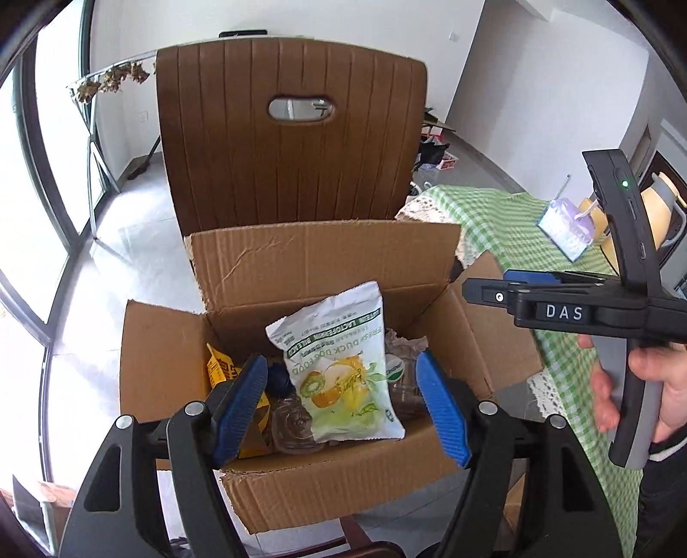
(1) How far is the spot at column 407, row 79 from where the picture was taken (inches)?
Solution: I'd say 11.9 inches.
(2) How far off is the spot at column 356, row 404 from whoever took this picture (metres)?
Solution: 0.256 metres or so.
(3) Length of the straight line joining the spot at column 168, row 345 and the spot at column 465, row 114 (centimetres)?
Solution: Roughly 416.8 centimetres.
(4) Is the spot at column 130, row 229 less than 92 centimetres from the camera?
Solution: No
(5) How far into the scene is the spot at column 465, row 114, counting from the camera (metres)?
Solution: It's about 2.877 metres away.
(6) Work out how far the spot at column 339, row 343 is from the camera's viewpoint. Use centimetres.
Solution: Close to 28.4 centimetres.
